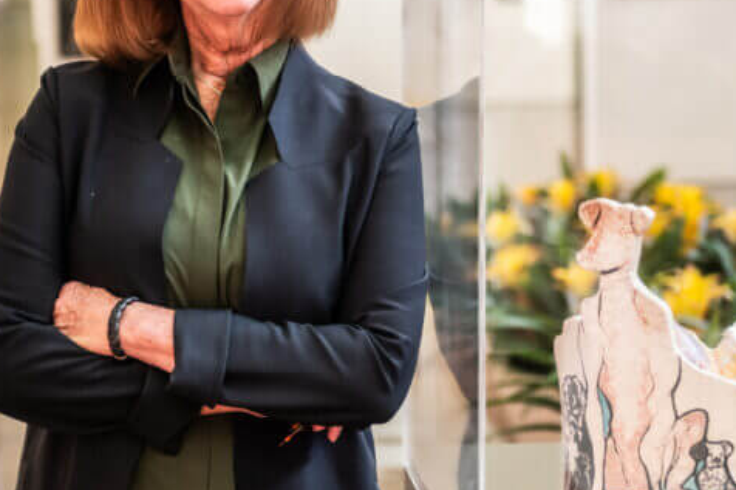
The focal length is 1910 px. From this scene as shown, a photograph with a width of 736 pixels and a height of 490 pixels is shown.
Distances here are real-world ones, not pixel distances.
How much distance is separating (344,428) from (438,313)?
11.0 inches

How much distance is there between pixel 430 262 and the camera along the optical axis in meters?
2.29

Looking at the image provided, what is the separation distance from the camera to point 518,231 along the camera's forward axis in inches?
197

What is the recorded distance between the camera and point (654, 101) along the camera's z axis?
33.2 feet

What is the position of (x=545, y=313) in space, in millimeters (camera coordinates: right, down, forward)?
(459, 176, 4939)

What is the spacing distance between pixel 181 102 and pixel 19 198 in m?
0.20

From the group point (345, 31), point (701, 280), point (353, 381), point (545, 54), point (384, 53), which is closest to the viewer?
point (353, 381)

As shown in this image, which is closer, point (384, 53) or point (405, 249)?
point (405, 249)

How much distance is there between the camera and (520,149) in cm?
703

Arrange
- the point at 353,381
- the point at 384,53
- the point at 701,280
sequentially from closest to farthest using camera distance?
the point at 353,381, the point at 701,280, the point at 384,53

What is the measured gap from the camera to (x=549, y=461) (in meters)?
2.35

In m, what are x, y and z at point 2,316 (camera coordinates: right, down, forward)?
(-0.38, 0.07, 1.99)

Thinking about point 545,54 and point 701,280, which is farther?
point 545,54

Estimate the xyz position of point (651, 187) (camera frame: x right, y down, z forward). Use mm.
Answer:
(833, -168, 5582)

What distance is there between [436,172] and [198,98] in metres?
0.32

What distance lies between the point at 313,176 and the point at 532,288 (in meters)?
3.06

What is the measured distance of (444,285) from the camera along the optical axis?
87.3 inches

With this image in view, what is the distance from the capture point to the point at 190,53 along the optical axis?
2.07 meters

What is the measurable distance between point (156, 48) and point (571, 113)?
601 centimetres

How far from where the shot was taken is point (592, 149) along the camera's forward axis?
9.14 meters

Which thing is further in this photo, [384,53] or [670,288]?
[384,53]

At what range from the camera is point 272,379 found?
1.93m

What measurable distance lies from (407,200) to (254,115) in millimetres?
187
